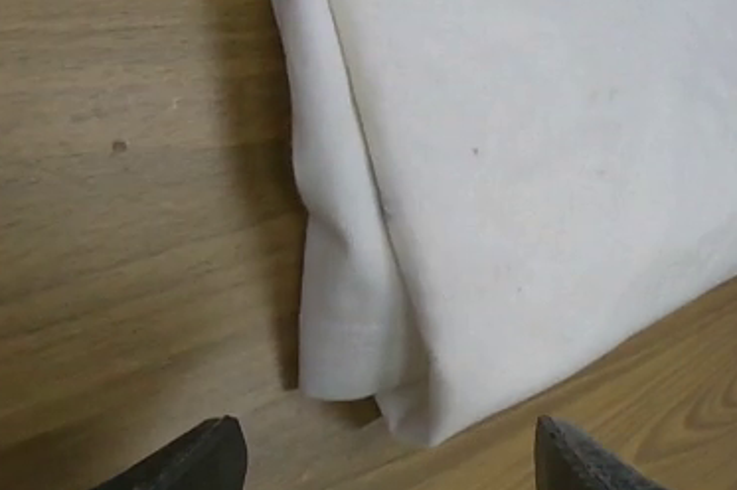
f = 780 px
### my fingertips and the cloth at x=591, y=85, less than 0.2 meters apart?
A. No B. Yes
B

